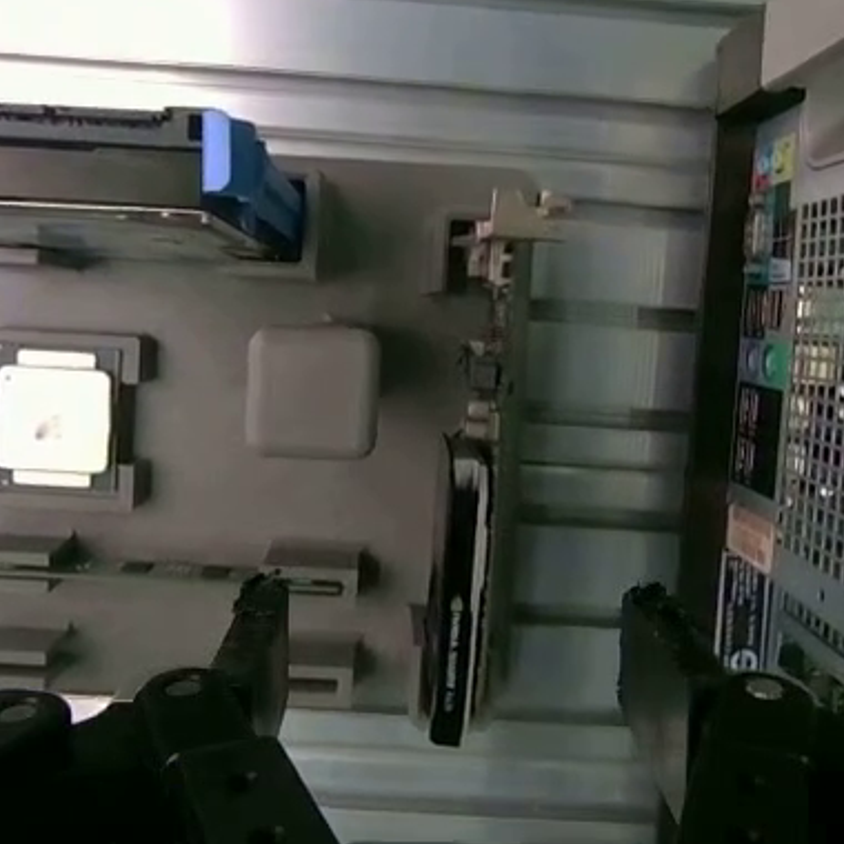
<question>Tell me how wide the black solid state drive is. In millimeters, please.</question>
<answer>17 millimeters</answer>
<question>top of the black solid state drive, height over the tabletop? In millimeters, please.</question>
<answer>82 millimeters</answer>
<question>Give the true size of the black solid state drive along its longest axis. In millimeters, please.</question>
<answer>95 millimeters</answer>
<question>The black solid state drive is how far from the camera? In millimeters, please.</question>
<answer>262 millimeters</answer>
